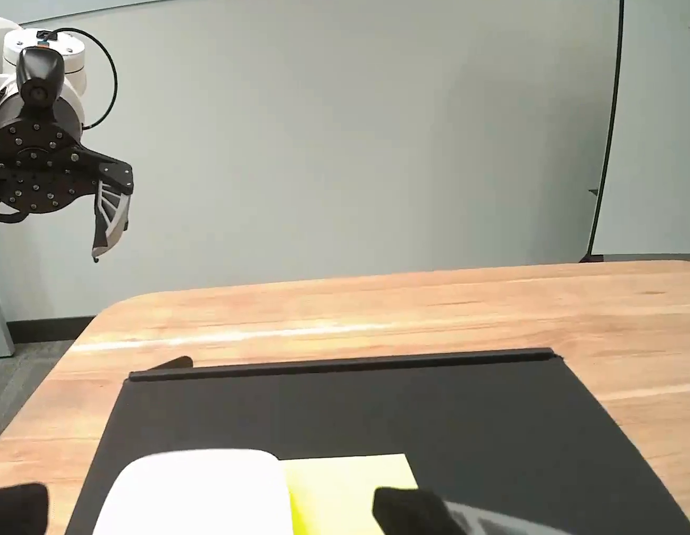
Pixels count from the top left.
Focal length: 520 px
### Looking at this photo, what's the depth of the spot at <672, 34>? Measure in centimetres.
169 centimetres

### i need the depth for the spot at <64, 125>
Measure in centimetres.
35 centimetres

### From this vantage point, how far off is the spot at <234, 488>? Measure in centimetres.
15 centimetres

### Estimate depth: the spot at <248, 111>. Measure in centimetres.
181 centimetres

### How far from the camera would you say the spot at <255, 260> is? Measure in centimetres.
202 centimetres

